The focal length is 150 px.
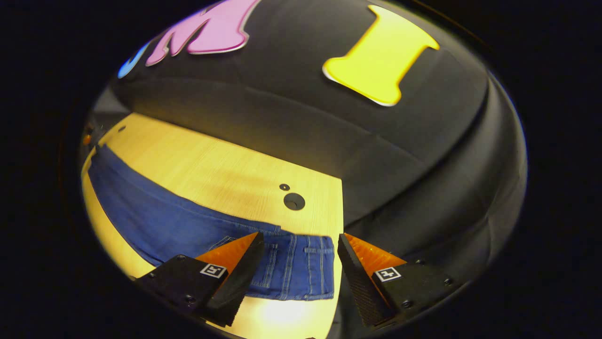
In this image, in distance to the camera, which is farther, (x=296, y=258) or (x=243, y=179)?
(x=243, y=179)

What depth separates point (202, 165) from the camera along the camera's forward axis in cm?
36.6

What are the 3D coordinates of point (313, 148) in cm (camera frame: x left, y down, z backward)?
(-3.3, -7.9, -40.9)

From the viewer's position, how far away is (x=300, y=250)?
29.6 cm

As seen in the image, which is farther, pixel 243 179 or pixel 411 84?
pixel 243 179

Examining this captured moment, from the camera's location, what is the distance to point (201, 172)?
0.349 metres

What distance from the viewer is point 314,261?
0.918ft

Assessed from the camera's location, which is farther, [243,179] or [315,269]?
[243,179]

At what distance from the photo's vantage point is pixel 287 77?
233 mm

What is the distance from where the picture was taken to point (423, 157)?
0.325 m

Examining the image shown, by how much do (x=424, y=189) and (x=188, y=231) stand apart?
686 mm

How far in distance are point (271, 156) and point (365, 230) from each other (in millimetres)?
536

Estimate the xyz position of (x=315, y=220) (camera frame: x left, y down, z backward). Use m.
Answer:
(-0.036, 0.140, -0.374)

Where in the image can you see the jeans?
(188, 225)

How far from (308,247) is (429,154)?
42.9 cm

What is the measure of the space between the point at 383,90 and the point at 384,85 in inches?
0.45

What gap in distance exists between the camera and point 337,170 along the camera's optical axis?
470 mm

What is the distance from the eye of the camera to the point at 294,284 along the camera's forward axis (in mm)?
223
